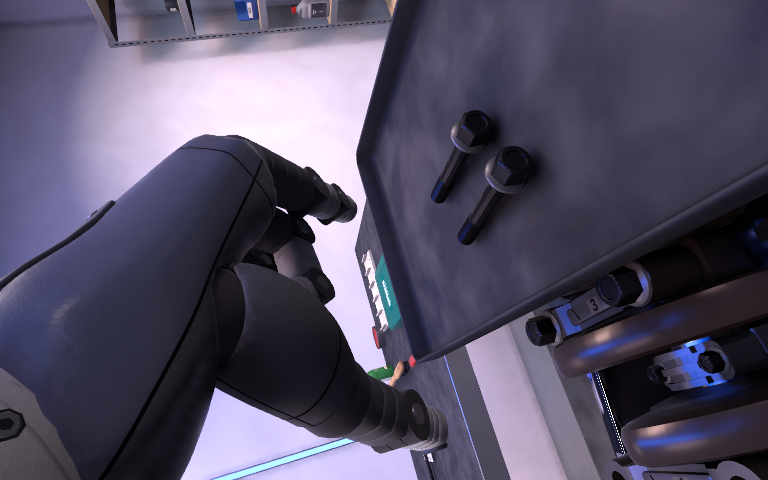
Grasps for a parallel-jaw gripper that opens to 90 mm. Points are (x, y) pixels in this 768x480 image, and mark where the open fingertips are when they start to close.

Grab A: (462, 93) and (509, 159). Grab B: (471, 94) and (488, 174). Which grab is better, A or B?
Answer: B

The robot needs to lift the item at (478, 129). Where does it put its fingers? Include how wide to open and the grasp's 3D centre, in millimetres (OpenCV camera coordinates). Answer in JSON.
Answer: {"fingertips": [[468, 104], [497, 160]], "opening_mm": 38, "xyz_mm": [49, -53, 222]}

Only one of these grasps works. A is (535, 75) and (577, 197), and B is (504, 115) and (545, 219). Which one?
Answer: B

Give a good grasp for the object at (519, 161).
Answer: [[503, 115], [537, 227]]

